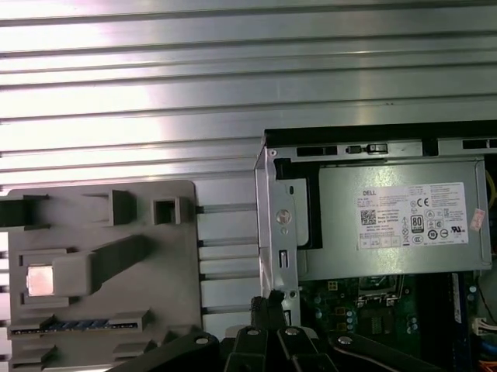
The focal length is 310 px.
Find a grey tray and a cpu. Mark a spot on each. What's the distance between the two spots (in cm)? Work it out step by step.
Grey tray: at (174, 263), depth ≈ 35.9 cm
Cpu: at (39, 281), depth ≈ 34.1 cm
Offset in the image plane ≈ 14.9 cm
Depth offset = 35.9 − 34.1 = 1.8 cm
Distance = √(offset in the image plane² + depth offset²) = √(14.9² + 1.8²) = 15.0 cm
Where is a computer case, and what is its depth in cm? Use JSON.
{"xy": [272, 201], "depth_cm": 19.6}
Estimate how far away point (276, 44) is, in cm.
37.3
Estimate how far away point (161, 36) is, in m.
0.37
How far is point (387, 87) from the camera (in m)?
0.37
